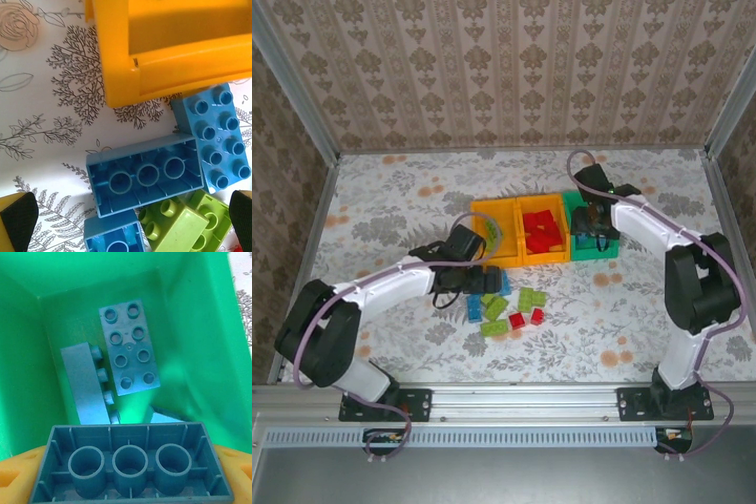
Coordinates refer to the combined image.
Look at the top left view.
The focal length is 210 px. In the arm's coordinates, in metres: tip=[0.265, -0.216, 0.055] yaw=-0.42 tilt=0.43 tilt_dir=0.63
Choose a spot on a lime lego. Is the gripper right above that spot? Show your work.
Lime lego: pixel (179, 223)
Spot straight below the gripper: (124, 185)
Gap right in the picture: about 0.029 m
Gap up in the picture: about -0.021 m
Picture right, in the arm's axes = (cos(yaw), sin(yaw)) = (cos(-0.42), sin(-0.42)) = (0.913, -0.408)
Picture up, in the arm's axes = (-sin(yaw), cos(yaw)) = (0.408, 0.913)
Move = gap right * picture right + gap up * picture up = 0.029 * (0.913, -0.408) + (-0.021) * (0.408, 0.913) = (0.018, -0.031) m
Target = tip + move = (0.265, -0.216) + (0.018, -0.031) = (0.283, -0.247) m
Distance to move = sqrt(0.018^2 + (-0.031)^2) = 0.036 m
Lined up (within 0.02 m)? 0.036 >= 0.02, so no
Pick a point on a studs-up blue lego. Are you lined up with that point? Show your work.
Studs-up blue lego: pixel (216, 136)
Spot straight below the gripper: (124, 185)
Gap right in the picture: about 0.058 m
Gap up in the picture: about 0.024 m
Picture right, in the arm's axes = (cos(yaw), sin(yaw)) = (cos(-0.42), sin(-0.42)) = (0.913, -0.408)
Picture up, in the arm's axes = (-sin(yaw), cos(yaw)) = (0.408, 0.913)
Move = gap right * picture right + gap up * picture up = 0.058 * (0.913, -0.408) + 0.024 * (0.408, 0.913) = (0.063, -0.002) m
Target = tip + move = (0.265, -0.216) + (0.063, -0.002) = (0.328, -0.218) m
Distance to move = sqrt(0.063^2 + (-0.002)^2) = 0.063 m
Lined up (within 0.02 m)? 0.063 >= 0.02, so no
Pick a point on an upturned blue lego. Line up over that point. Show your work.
Upturned blue lego: pixel (145, 176)
Spot straight below the gripper: (124, 185)
Gap right in the picture: about 0.014 m
Gap up in the picture: about 0.003 m
Picture right, in the arm's axes = (cos(yaw), sin(yaw)) = (cos(-0.42), sin(-0.42)) = (0.913, -0.408)
Picture up, in the arm's axes = (-sin(yaw), cos(yaw)) = (0.408, 0.913)
Move = gap right * picture right + gap up * picture up = 0.014 * (0.913, -0.408) + 0.003 * (0.408, 0.913) = (0.014, -0.003) m
Target = tip + move = (0.265, -0.216) + (0.014, -0.003) = (0.279, -0.219) m
Distance to move = sqrt(0.014^2 + (-0.003)^2) = 0.014 m
Lined up to begin with (within 0.02 m)? 0.014 < 0.02, so yes
